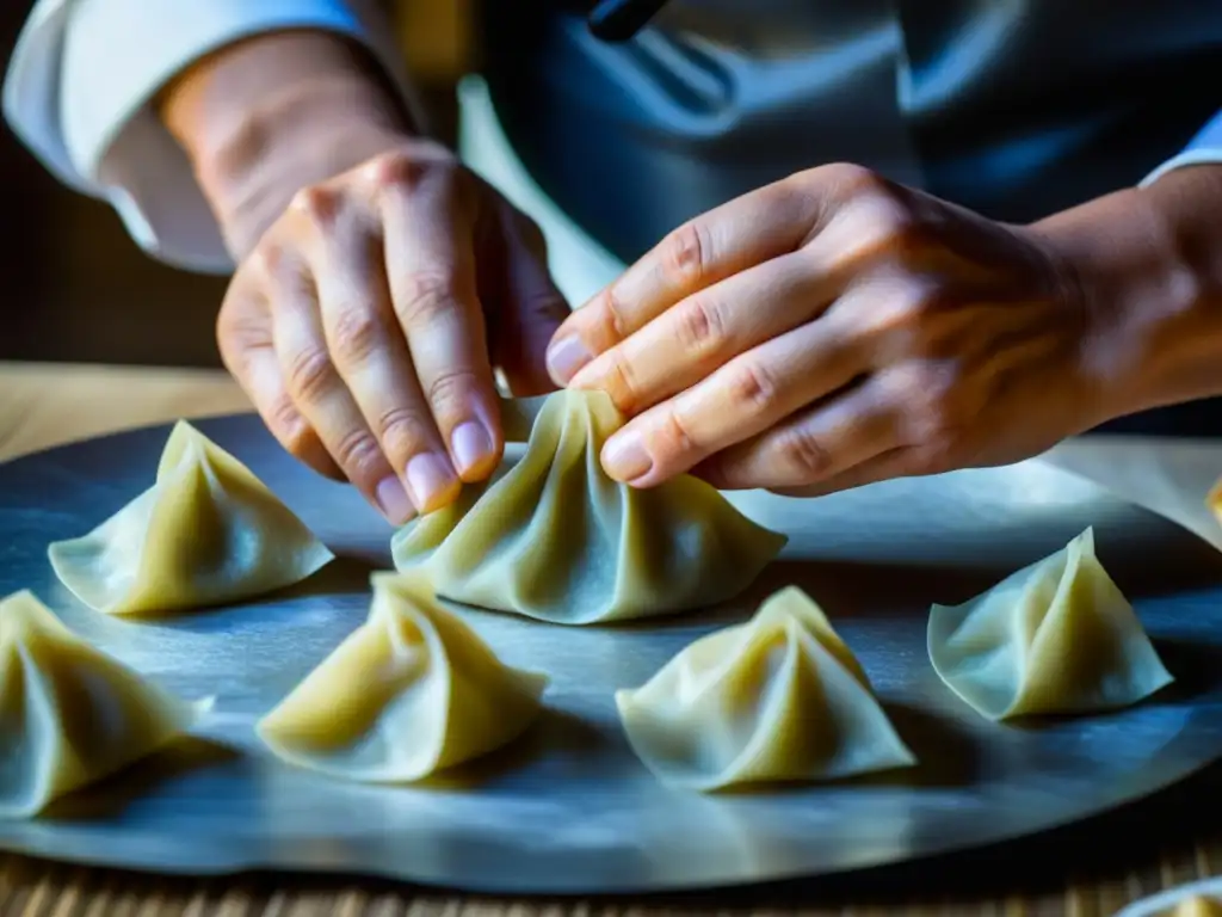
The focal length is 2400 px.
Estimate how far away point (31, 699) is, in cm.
55.7
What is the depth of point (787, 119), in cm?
80.8
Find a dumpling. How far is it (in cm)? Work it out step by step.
Pixel: (586, 530)
Edge pixels: (399, 530), (783, 546)
Span in the image = √((783 − 399)² + (546 − 530)²) = 384 px
True span ≈ 10.5 cm
Depth = focal length × true span ÷ span in the image = 2400 × 10.5 ÷ 384 = 65.6 cm
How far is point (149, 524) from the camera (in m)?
0.64
